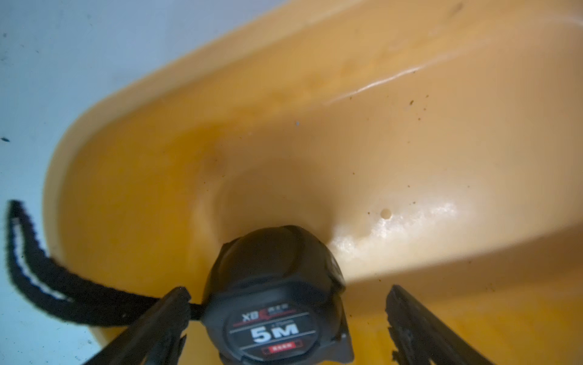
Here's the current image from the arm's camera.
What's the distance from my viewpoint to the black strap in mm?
71mm
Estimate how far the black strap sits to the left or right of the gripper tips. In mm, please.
68mm left
